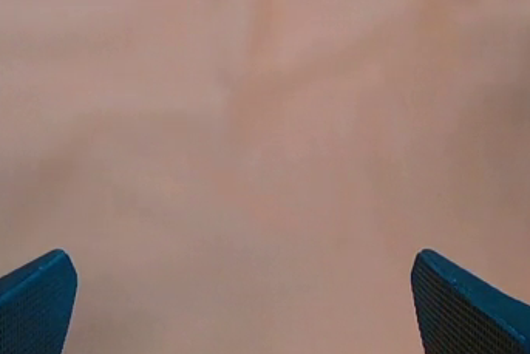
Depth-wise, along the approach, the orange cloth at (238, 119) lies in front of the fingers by 4.5 inches.
